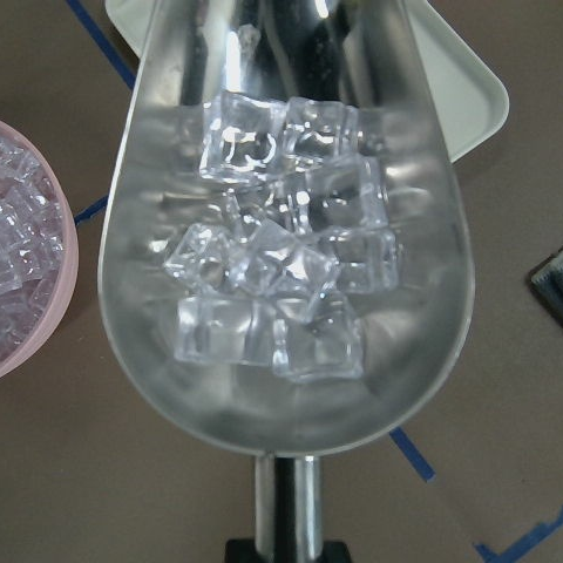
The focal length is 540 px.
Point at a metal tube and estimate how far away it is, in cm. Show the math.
Pixel: (287, 481)
Edge pixels: (256, 509), (320, 509)
Size in the image = 320 − 256 = 64 px
Real size ≈ 1.4 cm
Distance = focal length × real size ÷ size in the image = 540 × 1.4 ÷ 64 = 11.8 cm
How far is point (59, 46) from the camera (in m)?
0.481
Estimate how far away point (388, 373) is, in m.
0.142
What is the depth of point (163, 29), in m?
0.178
